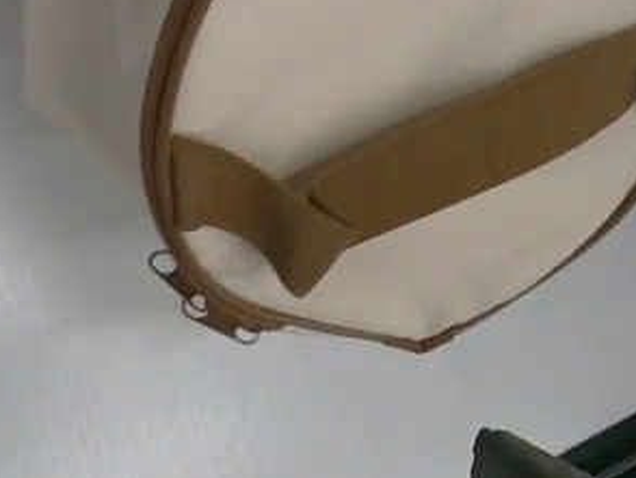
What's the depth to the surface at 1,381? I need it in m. From the lens, the surface at 1,381 is about 0.302 meters away.
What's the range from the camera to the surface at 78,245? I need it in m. The depth of the surface at 78,245 is 0.321 meters.
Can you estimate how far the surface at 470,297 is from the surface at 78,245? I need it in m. The vector from the surface at 78,245 to the surface at 470,297 has a length of 0.151 meters.
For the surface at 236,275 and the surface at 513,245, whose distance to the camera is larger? Seen from the camera, of the surface at 236,275 and the surface at 513,245 the further one is the surface at 513,245.
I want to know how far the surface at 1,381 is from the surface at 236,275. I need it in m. The distance from the surface at 1,381 to the surface at 236,275 is 0.134 meters.
